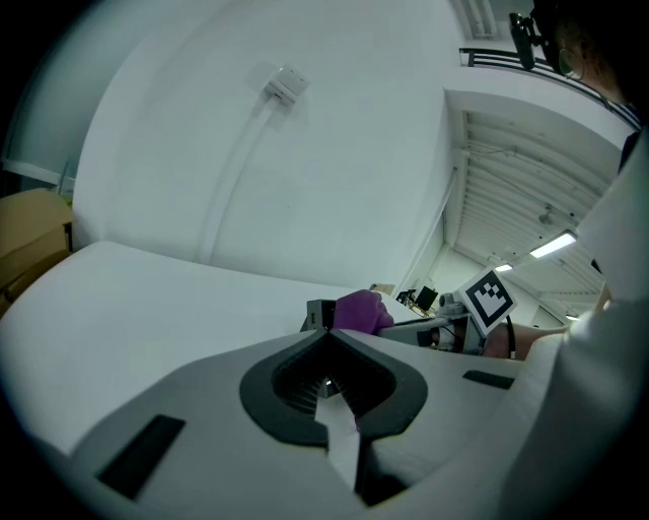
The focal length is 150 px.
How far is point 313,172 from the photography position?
0.434m

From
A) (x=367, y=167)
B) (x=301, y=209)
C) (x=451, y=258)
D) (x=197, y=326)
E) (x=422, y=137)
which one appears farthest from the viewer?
(x=451, y=258)

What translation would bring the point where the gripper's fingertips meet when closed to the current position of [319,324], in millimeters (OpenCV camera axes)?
(-15, 32, 79)

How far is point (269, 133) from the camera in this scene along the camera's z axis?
30.8 centimetres

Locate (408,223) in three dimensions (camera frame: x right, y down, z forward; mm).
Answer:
(653, -276, 1106)

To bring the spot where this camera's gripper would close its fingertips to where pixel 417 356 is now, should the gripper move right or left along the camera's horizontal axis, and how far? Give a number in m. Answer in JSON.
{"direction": "right", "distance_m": 0.038}

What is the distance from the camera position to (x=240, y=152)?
294 mm

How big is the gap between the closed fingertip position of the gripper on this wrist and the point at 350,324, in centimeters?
10.0

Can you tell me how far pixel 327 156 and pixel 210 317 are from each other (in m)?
0.514

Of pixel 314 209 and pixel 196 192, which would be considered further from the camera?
pixel 314 209

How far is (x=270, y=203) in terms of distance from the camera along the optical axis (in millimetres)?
402

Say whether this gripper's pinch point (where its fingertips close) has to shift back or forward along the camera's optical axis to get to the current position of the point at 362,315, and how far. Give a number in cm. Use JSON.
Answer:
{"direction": "forward", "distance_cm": 9.3}

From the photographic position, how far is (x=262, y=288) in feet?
1.165

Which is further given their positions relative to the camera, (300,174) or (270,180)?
(300,174)

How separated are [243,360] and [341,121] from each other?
602 millimetres

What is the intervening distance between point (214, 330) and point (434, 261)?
5.299 m

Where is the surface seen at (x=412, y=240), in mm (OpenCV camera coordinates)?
(845, -183, 1368)

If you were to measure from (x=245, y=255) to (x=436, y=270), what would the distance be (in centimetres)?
511.1

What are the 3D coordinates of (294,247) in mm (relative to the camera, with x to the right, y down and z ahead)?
(-106, -40, 518)

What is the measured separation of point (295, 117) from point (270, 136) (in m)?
0.093

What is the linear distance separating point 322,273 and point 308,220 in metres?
0.265

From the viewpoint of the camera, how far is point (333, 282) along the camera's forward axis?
771mm

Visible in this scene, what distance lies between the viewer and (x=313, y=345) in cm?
8.4

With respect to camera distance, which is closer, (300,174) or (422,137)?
(300,174)

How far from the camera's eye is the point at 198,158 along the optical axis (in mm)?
240

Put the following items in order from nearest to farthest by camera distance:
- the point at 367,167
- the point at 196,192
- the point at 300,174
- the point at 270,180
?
1. the point at 196,192
2. the point at 270,180
3. the point at 300,174
4. the point at 367,167

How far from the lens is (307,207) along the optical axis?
482 millimetres
